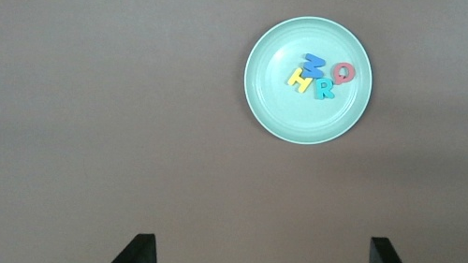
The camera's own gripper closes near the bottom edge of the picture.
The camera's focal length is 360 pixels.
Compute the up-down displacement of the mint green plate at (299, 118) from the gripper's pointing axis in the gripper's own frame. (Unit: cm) up: 2.4
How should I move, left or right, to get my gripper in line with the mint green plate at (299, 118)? right
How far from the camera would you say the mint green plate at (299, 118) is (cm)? 60.0
